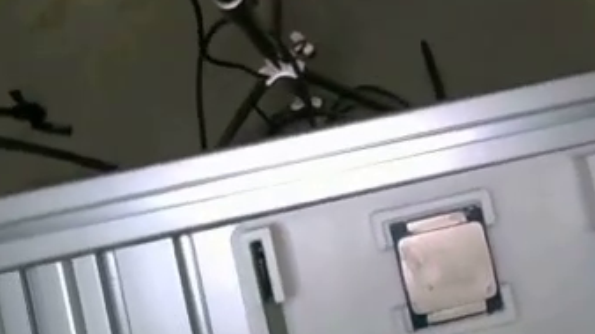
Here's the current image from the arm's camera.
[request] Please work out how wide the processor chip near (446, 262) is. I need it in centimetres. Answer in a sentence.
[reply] A gripper closing on the processor chip near (446, 262) needs an opening of about 4.2 cm.
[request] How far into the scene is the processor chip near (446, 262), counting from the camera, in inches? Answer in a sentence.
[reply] Along the camera's viewing axis, the processor chip near (446, 262) is 12.6 in out.
